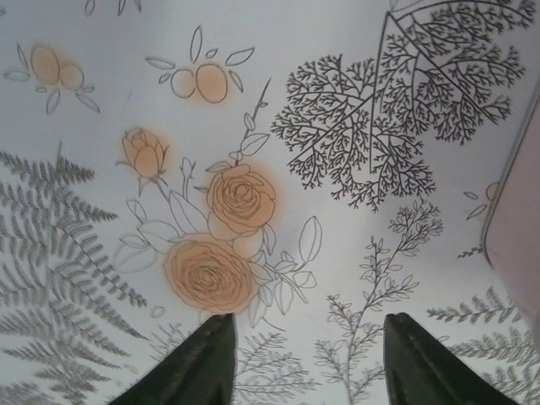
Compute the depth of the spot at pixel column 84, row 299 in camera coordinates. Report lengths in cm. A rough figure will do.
about 18 centimetres
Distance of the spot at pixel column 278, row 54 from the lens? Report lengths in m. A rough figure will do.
about 0.11 metres
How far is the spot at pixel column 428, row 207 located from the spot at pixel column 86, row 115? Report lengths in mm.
about 128 millimetres
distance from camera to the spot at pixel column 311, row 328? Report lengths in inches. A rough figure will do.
about 6 inches
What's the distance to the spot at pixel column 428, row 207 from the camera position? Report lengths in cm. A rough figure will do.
about 12 centimetres
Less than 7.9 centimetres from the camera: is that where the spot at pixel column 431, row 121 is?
no
